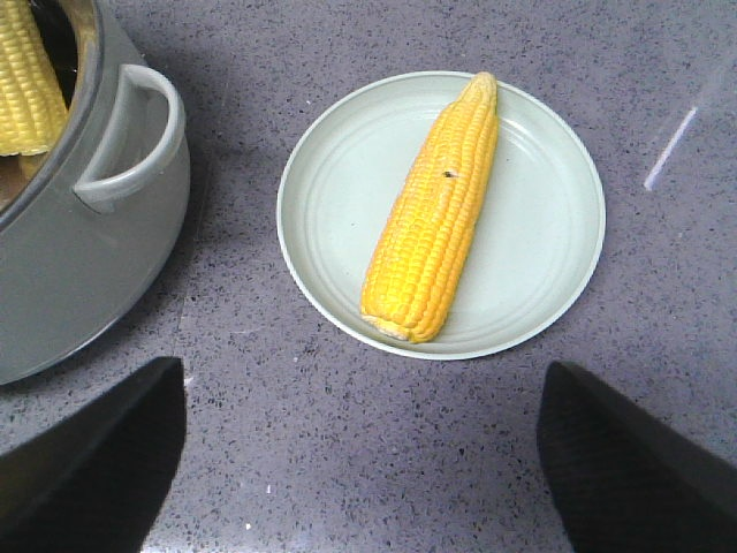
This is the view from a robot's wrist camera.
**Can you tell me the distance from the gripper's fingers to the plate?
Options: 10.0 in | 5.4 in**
10.0 in

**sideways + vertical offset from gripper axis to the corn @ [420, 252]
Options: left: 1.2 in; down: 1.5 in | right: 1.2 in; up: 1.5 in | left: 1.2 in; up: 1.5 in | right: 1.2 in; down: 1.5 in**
right: 1.2 in; down: 1.5 in

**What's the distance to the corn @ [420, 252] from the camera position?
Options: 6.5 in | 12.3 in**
12.3 in

